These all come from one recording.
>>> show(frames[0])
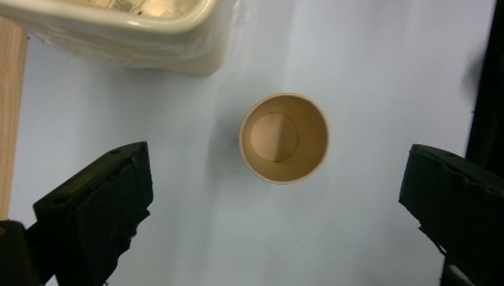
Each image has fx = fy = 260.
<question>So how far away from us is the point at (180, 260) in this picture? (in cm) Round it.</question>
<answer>29</answer>
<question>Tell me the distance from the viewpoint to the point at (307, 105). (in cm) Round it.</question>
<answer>22</answer>
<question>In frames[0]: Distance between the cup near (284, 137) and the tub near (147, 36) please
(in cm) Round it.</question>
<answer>18</answer>
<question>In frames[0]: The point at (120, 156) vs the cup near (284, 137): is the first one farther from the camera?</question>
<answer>no</answer>
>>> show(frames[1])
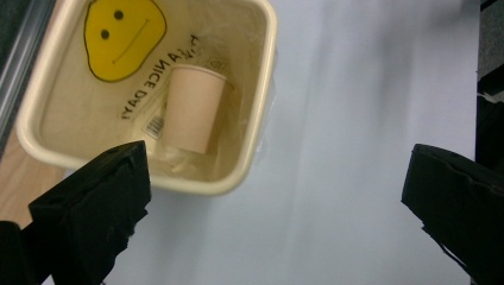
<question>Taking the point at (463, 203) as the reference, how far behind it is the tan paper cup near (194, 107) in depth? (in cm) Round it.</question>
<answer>19</answer>
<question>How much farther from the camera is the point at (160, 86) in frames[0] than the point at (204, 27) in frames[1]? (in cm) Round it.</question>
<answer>4</answer>
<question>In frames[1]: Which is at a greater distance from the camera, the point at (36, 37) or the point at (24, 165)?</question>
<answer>point at (36, 37)</answer>
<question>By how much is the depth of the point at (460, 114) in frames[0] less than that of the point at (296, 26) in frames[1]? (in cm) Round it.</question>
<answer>6</answer>
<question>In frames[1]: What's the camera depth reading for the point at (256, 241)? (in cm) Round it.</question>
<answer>30</answer>
